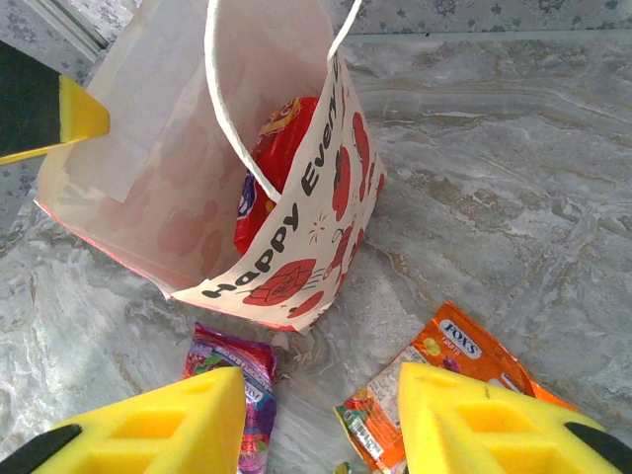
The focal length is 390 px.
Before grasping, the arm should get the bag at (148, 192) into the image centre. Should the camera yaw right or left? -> left
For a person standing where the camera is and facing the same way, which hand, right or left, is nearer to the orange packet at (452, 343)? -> right
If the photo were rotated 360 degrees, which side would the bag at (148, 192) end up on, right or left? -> left
